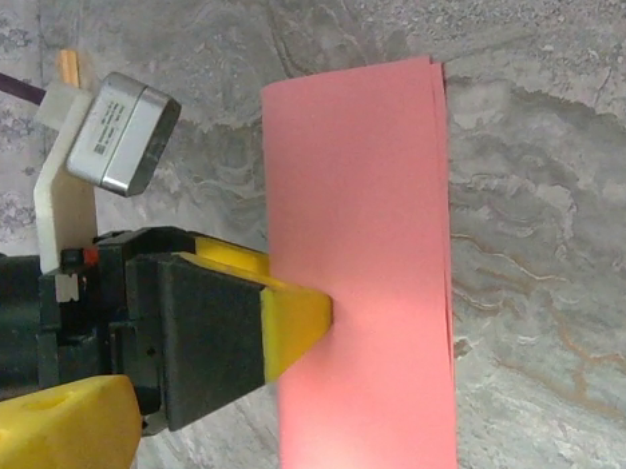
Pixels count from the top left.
Prompt: Distance from the jaw tips to the paper at pixel (360, 281) along the approach axis?
[A] 49 cm
[B] 18 cm
[C] 30 cm
[D] 11 cm
Response: [D]

Prompt: For the next grasp on the paper at pixel (360, 281), shift left or shift right?
[A] left
[B] right
Response: [A]

